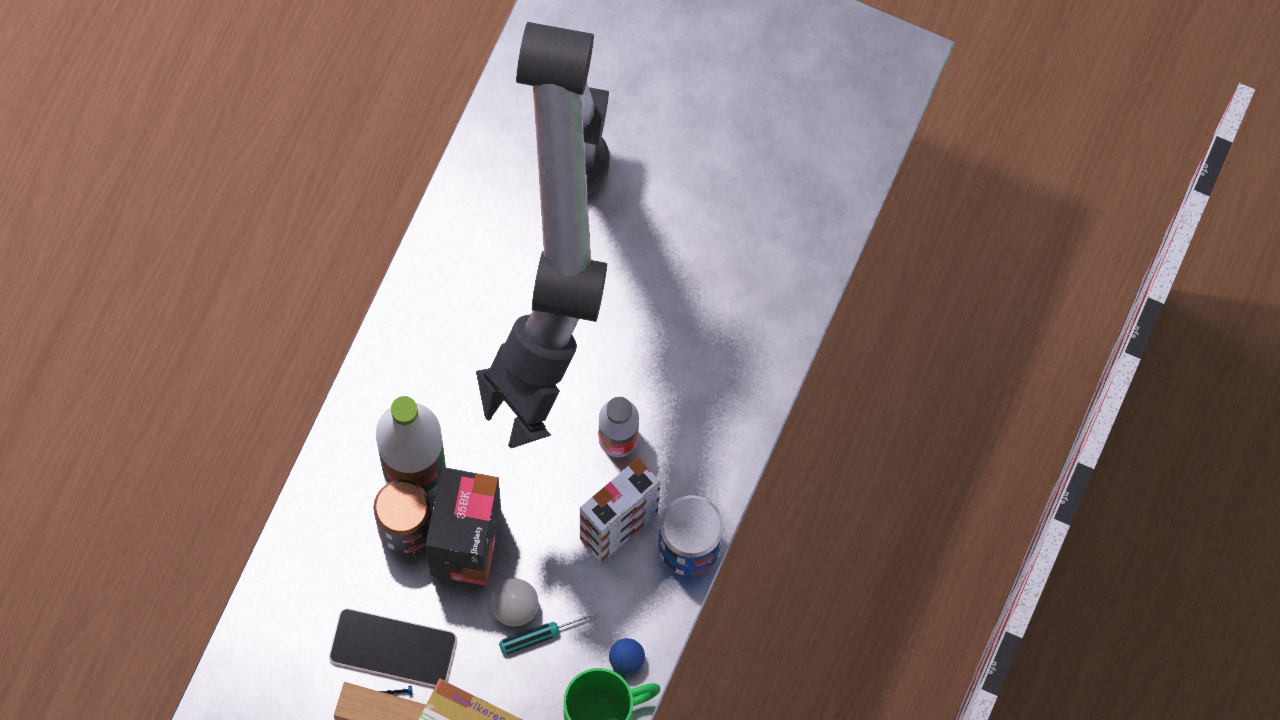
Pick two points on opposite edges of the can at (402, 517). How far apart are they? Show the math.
True span ≈ 6.4 cm
Edges: (376, 523), (430, 512)
Span in pixels = √((430 − 376)² + (523 − 512)²) = 55 px
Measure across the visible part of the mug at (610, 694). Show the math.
True span ≈ 10.9 cm
Edges: (564, 694), (657, 694)
Span in pixels = 657 − 564 = 93 px
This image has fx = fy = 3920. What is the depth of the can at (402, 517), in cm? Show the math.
Distance from the camera = focal length × true span / span in pixels = 3920 × 6.4 / 55 = 456.1 cm
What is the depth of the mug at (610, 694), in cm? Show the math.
Distance from the camera = focal length × true span / span in pixels = 3920 × 10.9 / 93 = 459.4 cm
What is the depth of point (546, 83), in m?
4.105
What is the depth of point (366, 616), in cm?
463.7
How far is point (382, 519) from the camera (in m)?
4.551
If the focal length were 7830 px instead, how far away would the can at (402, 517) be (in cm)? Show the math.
Distance from the camera = focal length × true span / span in pixels = 7830 × 6.4 / 55 = 911.1 cm
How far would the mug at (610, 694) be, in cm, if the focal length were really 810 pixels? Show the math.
Distance from the camera = focal length × true span / span in pixels = 810 × 10.9 / 93 = 94.9 cm
